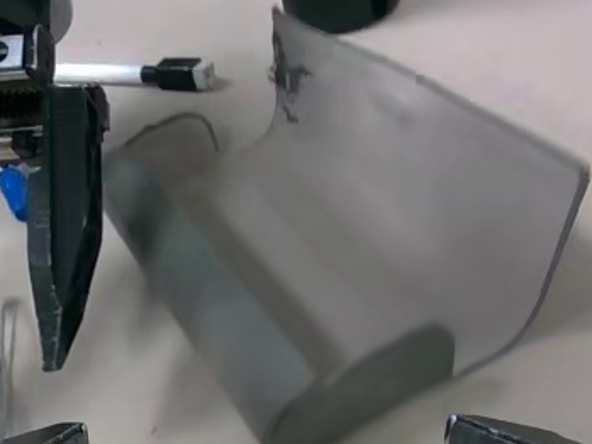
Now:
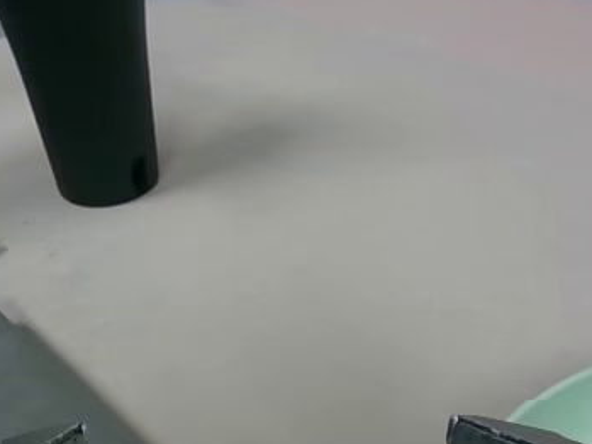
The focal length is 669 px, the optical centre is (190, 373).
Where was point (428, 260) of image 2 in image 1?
out of view
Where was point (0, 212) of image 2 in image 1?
[222, 43]
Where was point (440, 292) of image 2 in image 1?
out of view
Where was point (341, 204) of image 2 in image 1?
out of view
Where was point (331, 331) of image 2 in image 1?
out of view
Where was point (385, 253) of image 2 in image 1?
out of view
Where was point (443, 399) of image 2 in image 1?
out of view
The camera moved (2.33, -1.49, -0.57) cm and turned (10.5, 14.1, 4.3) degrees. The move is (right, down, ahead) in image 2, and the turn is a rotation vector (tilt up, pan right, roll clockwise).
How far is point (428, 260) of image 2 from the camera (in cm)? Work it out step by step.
In image 1: out of view, so can't triangulate
Depth by eye: about 29.0 cm
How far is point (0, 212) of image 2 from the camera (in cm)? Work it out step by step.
In image 1: (222, 43)
Lens distortion: small
Corrected for the turn = (222, 43) rotated by (-10.5, -14.1, -4.3) degrees = (39, 184)
Parallax in x = 39 - 0 = 39 px
Pixels from centre = 39 - 190 = -151 px
Depth = (focal length * move right - pixels from centre * move ahead) / parallax = (669 * 2.33 - (-151) * (-0.57)) / 39 = (1558.77 - 86.07) / 39 = 1472.7 / 39 = 37.8 cm
